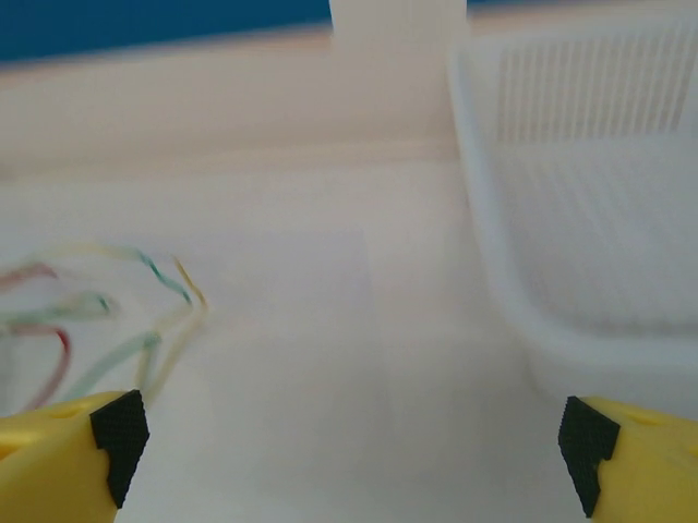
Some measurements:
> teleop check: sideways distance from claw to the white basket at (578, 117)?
21.5 centimetres right.
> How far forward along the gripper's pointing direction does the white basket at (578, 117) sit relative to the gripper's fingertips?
35.5 centimetres.
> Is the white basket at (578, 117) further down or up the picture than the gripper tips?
Up.
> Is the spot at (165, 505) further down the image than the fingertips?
Yes.
